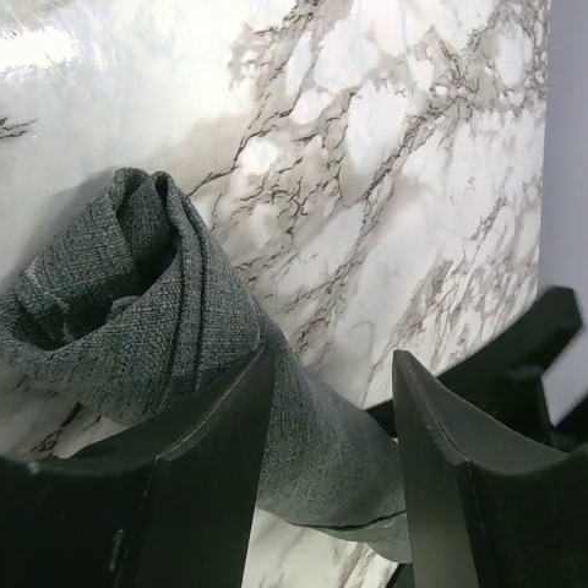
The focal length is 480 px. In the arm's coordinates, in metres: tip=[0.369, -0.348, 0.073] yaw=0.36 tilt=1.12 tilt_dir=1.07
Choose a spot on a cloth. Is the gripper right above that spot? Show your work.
Cloth: pixel (131, 311)
Where the gripper would land: (275, 347)
Gap right in the picture ~ -0.050 m
Gap up in the picture ~ 0.024 m
Picture right, in the arm's axes = (cos(yaw), sin(yaw)) = (cos(0.36), sin(0.36)) = (0.936, 0.352)
Picture up, in the arm's axes = (-sin(yaw), cos(yaw)) = (-0.352, 0.936)
Move = gap right * picture right + gap up * picture up = -0.050 * (0.936, 0.352) + 0.024 * (-0.352, 0.936) = (-0.055, 0.005) m
New position = tip + move = (0.369, -0.348) + (-0.055, 0.005) = (0.314, -0.343) m
Distance to move = sqrt((-0.055)**2 + 0.005**2) = 0.055 m
Lined up (within 0.02 m)? 0.055 >= 0.02, so no
